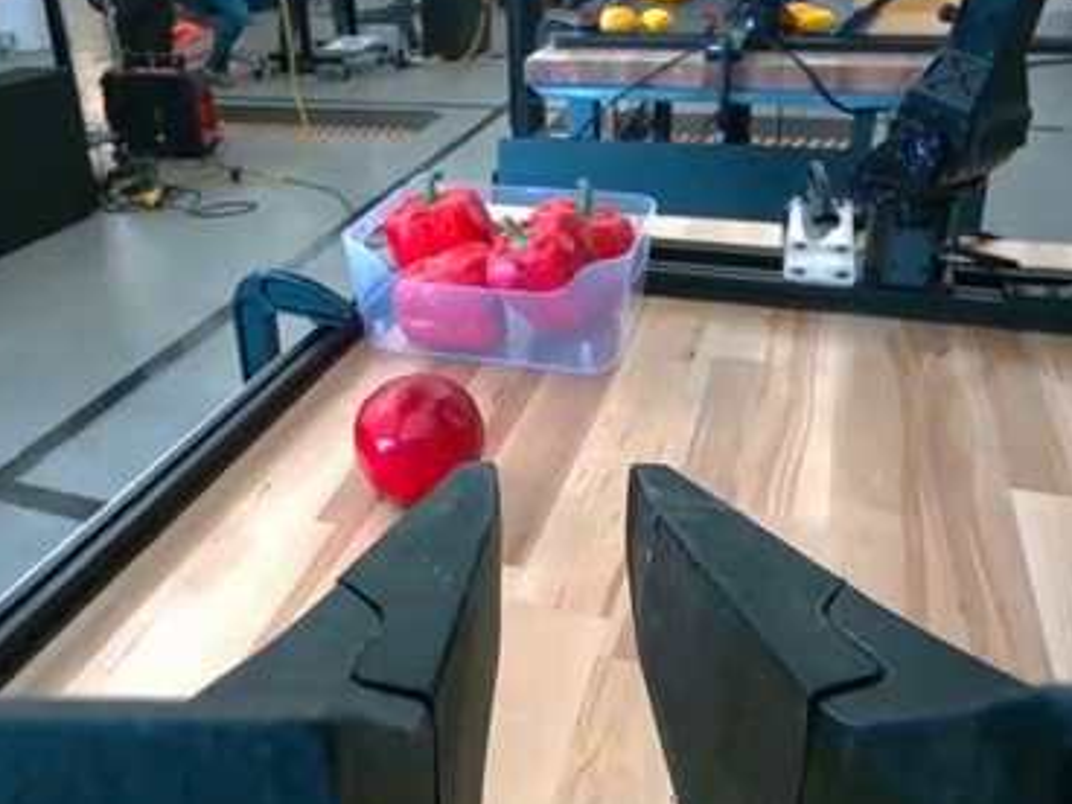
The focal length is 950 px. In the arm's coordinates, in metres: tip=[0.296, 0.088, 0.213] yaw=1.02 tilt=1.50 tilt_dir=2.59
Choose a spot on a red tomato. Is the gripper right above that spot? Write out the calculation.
Red tomato: at (418, 432)
Spot straight below the gripper: below the picture
Error right in the picture ≈ -0.054 m
Error up in the picture ≈ 0.320 m
Picture right, in the arm's axes = (cos(yaw), sin(yaw)) = (cos(1.02), sin(1.02)) = (0.523, 0.852)
Picture up, in the arm's axes = (-sin(yaw), cos(yaw)) = (-0.852, 0.523)
Move = error right × picture right + error up × picture up = -0.054 × (0.523, 0.852) + 0.320 × (-0.852, 0.523) = (-0.301, 0.121) m
New position = tip + move = (0.296, 0.088) + (-0.301, 0.121) = (-0.005, 0.209) m
Length of the move = √((-0.301)² + 0.121²) = 0.324 m
Lined up (within 0.02 m)? 0.324 ≥ 0.02, so no
